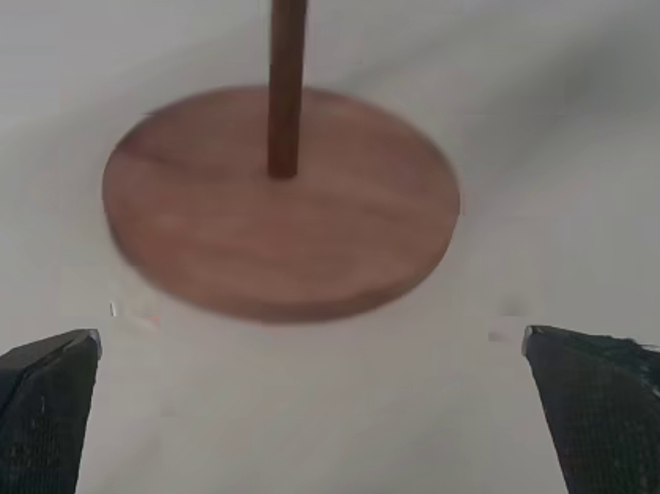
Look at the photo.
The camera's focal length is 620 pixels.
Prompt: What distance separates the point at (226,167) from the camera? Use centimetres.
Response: 24.9 centimetres

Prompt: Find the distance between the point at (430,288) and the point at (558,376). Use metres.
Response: 0.131 metres

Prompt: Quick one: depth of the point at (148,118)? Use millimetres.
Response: 267 millimetres

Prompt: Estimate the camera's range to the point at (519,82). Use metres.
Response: 0.344 metres

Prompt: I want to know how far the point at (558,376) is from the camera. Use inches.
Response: 3.8 inches

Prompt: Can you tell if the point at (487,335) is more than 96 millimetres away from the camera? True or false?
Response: true

